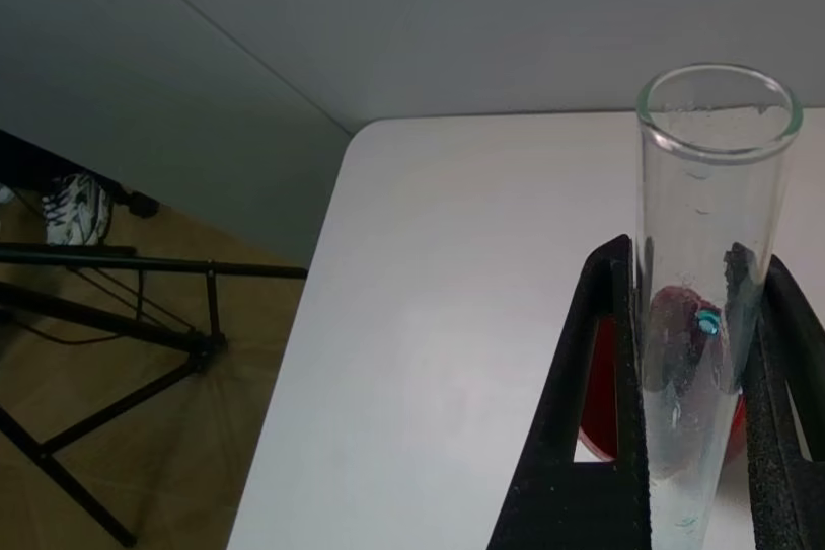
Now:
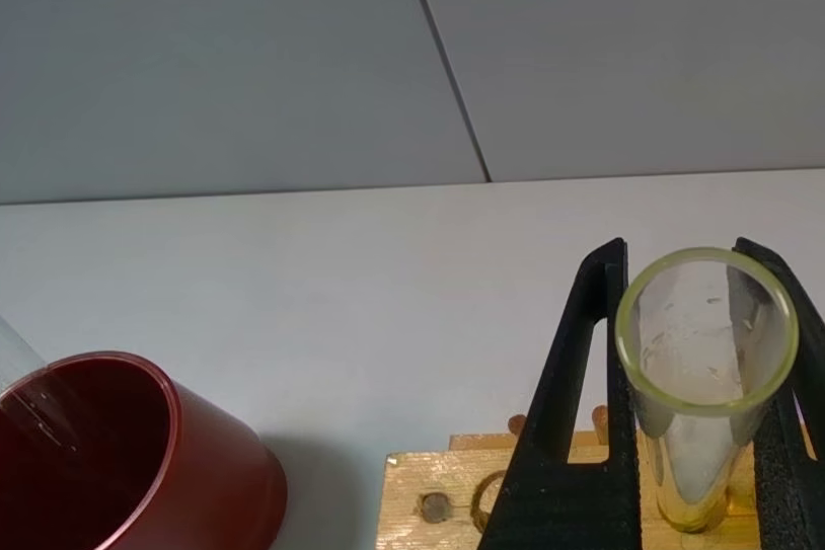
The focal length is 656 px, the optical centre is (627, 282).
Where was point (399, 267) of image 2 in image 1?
[792, 186]
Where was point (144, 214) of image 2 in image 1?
[539, 125]
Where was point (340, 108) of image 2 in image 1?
[764, 34]
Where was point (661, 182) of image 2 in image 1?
out of view
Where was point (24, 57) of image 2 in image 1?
out of view
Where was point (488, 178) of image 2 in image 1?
out of view
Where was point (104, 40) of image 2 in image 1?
out of view
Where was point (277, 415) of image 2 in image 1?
hidden
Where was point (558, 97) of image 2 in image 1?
out of view
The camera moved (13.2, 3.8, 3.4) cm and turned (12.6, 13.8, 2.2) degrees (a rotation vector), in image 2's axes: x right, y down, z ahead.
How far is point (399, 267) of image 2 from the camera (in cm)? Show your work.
In image 1: (792, 186)
Lens distortion: small
Without the rotation = (792, 186) rotated by (-12.6, -13.8, -2.2) degrees = (629, 329)
Shift in x = 629 - 399 = 230 px
Pixels from centre = 629 - 627 = 2 px
Depth = (focal length · move right - pixels from centre · move ahead) / shift = (656 · 13.2 - 2 · 3.4) / 230 = (8659.2 - 6.8) / 230 = 8652.4 / 230 = 37.6 cm
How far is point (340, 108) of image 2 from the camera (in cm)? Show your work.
In image 1: (764, 34)
Lens distortion: small
Without the rotation = (764, 34) rotated by (-12.6, -13.8, -2.2) degrees = (594, 190)
Shift in x = 594 - 340 = 254 px
Pixels from centre = 594 - 627 = -33 px
Depth = (focal length · move right - pixels from centre · move ahead) / shift = (656 · 13.2 - (-33) · 3.4) / 254 = (8659.2 - (-112.2)) / 254 = 8771.4 / 254 = 34.5 cm
